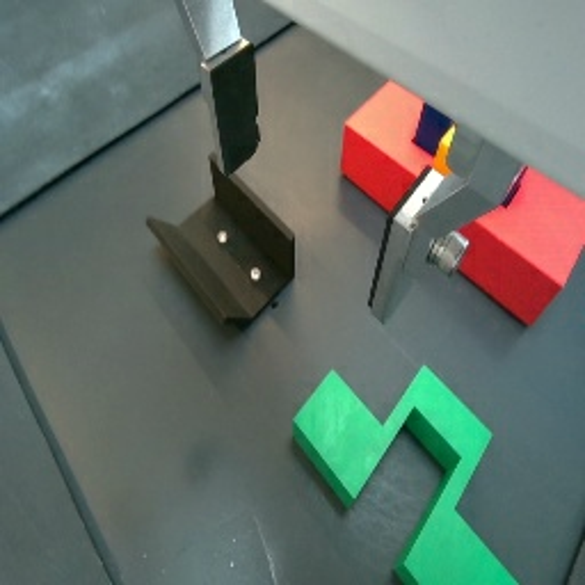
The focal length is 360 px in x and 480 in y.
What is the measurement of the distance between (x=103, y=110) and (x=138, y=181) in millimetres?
86

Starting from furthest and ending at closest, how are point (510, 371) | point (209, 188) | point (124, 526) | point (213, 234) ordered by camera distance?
point (209, 188) > point (213, 234) > point (510, 371) > point (124, 526)

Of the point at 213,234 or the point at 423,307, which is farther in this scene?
the point at 213,234

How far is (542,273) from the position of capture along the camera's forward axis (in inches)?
11.64

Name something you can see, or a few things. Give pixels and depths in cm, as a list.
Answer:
- red board [389,142]: 36.4 cm
- black fixture [231,252]: 36.4 cm

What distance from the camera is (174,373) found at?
315mm

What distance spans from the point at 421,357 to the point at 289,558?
0.558ft

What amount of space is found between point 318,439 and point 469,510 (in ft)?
0.404

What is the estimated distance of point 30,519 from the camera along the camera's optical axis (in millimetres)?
242

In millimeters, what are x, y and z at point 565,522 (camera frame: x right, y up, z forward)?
(209, -129, 265)

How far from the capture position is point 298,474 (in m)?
0.279

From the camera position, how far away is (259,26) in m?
0.533

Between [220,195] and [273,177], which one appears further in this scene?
[273,177]

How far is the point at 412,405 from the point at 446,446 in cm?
3.2

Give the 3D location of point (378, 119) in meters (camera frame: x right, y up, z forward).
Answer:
(0.098, 0.138, 0.380)

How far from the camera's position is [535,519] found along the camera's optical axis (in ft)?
0.870

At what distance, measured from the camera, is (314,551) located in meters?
0.256

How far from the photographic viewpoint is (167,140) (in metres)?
0.448
